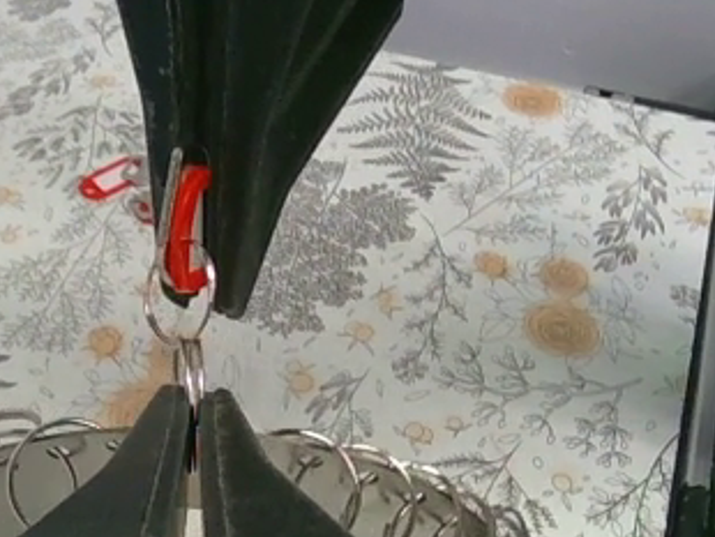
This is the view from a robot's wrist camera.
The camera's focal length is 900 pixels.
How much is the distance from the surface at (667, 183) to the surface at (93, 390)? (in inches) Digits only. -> 15
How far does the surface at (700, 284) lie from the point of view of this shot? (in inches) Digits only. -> 21
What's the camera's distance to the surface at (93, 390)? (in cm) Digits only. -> 43
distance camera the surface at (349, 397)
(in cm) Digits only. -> 45
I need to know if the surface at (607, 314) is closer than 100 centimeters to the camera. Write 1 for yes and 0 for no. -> 1
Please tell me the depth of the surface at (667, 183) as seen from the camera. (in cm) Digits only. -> 59
